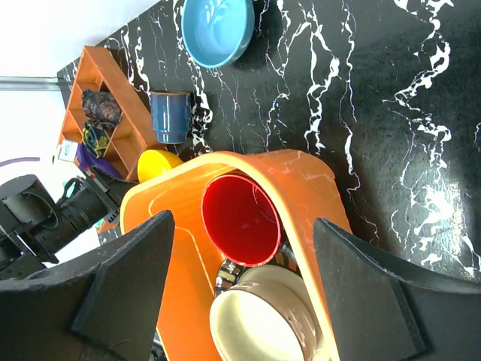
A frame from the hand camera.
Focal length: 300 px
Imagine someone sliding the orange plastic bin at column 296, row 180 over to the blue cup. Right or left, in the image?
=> left
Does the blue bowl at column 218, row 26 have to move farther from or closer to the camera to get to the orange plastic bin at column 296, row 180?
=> closer
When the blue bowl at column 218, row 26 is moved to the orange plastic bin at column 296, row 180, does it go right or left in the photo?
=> right
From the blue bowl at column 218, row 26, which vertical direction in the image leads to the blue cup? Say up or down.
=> down
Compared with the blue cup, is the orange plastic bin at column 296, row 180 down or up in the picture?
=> down
